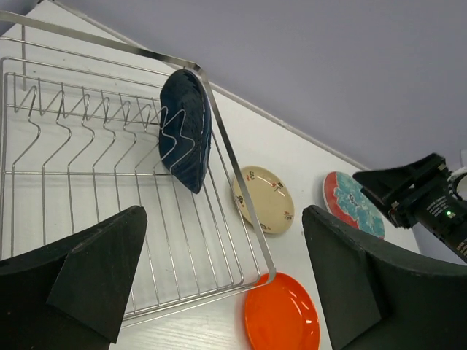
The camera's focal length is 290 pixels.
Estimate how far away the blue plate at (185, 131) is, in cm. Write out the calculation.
Actual size: about 16.9 cm
Opposite edges: (184, 184), (186, 69)
Size in the image = sqrt((186 - 184)^2 + (184 - 69)^2) = 115 px
Distance = focal length * actual size / size in the image = 290 * 16.9 / 115 = 42.6 cm
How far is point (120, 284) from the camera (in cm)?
11.6
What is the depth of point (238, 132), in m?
0.656
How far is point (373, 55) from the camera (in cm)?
63.9
